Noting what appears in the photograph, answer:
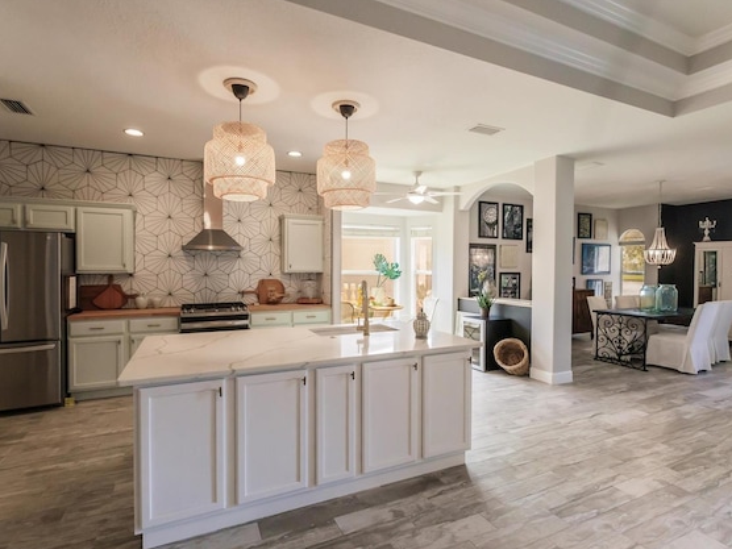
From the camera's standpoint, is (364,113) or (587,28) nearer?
(587,28)

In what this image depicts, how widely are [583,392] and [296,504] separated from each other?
3.45 meters

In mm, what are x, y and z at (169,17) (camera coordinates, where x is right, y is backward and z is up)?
(-983, -1939, 1279)

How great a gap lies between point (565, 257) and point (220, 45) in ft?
13.3

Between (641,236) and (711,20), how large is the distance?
6.95 m

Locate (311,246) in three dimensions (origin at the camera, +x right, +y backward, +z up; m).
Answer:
(-0.73, -5.19, 0.36)

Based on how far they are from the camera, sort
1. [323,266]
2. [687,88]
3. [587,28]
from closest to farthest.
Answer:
[587,28] < [687,88] < [323,266]

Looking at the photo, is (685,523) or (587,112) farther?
(587,112)

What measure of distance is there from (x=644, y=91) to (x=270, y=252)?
4.15 m

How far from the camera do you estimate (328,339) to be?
273cm

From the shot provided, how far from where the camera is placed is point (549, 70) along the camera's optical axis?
2.61m

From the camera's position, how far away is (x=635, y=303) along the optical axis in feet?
20.7

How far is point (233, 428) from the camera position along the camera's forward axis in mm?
2043

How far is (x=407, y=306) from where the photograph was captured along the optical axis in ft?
24.3

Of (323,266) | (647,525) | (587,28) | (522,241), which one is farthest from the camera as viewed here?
(522,241)

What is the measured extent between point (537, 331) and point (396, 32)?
3811 mm

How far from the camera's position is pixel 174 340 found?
261 centimetres

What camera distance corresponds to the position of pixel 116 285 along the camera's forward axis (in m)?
4.40

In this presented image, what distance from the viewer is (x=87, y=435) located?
123 inches

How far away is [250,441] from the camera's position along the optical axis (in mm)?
2074

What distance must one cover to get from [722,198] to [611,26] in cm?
673

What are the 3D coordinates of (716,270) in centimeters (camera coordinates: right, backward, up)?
(613, -703, 7)

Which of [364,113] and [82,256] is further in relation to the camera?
[82,256]
